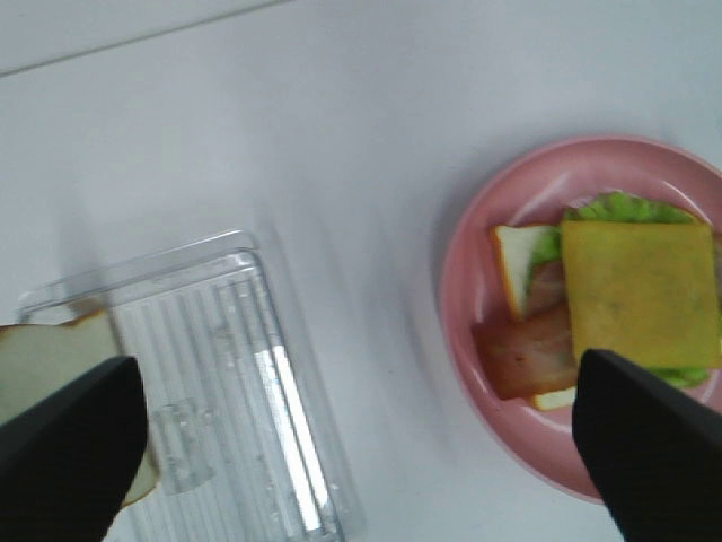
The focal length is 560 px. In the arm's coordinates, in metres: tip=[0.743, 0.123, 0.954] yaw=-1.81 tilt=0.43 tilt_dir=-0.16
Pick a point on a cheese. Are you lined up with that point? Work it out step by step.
Cheese: pixel (637, 288)
Going straight down, the gripper lands at: (363, 320)
Error right in the picture ≈ 0.150 m
Error up in the picture ≈ 0.023 m
Picture right, in the arm's axes = (cos(yaw), sin(yaw)) = (cos(-1.81), sin(-1.81)) = (-0.237, -0.972)
Picture up, in the arm's axes = (-sin(yaw), cos(yaw)) = (0.972, -0.237)
Move = error right × picture right + error up × picture up = 0.150 × (-0.237, -0.972) + 0.023 × (0.972, -0.237) = (-0.013, -0.151) m
Target = tip + move = (0.743, 0.123) + (-0.013, -0.151) = (0.730, -0.028) m
Length of the move = √((-0.013)² + (-0.151)²) = 0.152 m
Lined up (within 0.02 m)? 0.152 ≥ 0.02, so no
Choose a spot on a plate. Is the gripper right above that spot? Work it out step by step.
Plate: pixel (463, 283)
Going straight down, the gripper lands at: (363, 320)
Error right in the picture ≈ 0.060 m
Error up in the picture ≈ 0.024 m
Picture right, in the arm's axes = (cos(yaw), sin(yaw)) = (cos(-1.81), sin(-1.81)) = (-0.237, -0.972)
Picture up, in the arm's axes = (-sin(yaw), cos(yaw)) = (0.972, -0.237)
Move = error right × picture right + error up × picture up = 0.060 × (-0.237, -0.972) + 0.024 × (0.972, -0.237) = (0.009, -0.064) m
Target = tip + move = (0.743, 0.123) + (0.009, -0.064) = (0.752, 0.059) m
Length of the move = √(0.009² + (-0.064)²) = 0.065 m
Lined up (within 0.02 m)? 0.065 ≥ 0.02, so no
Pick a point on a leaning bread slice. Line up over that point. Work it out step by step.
Leaning bread slice: pixel (45, 361)
Going straight down, the gripper lands at: (363, 320)
Error right in the picture ≈ -0.169 m
Error up in the picture ≈ -0.022 m
Picture right, in the arm's axes = (cos(yaw), sin(yaw)) = (cos(-1.81), sin(-1.81)) = (-0.237, -0.972)
Picture up, in the arm's axes = (-sin(yaw), cos(yaw)) = (0.972, -0.237)
Move = error right × picture right + error up × picture up = -0.169 × (-0.237, -0.972) + (-0.022) × (0.972, -0.237) = (0.019, 0.169) m
Target = tip + move = (0.743, 0.123) + (0.019, 0.169) = (0.762, 0.292) m
Length of the move = √(0.019² + 0.169²) = 0.170 m
Lined up before the move (within 0.02 m)? 0.170 ≥ 0.02, so no
